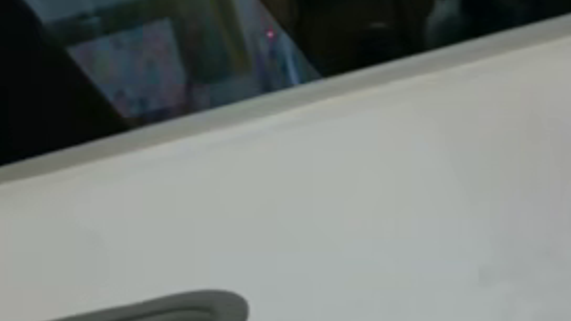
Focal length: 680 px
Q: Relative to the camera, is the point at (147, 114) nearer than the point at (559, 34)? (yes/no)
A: No.
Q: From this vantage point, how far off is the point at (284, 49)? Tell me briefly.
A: 70.6 cm from the camera.
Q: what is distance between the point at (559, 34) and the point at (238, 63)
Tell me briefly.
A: Roughly 32.0 cm.
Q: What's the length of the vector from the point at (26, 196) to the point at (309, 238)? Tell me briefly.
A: Approximately 29.5 cm.
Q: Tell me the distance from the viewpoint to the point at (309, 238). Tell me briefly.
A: Its depth is about 69.3 cm.
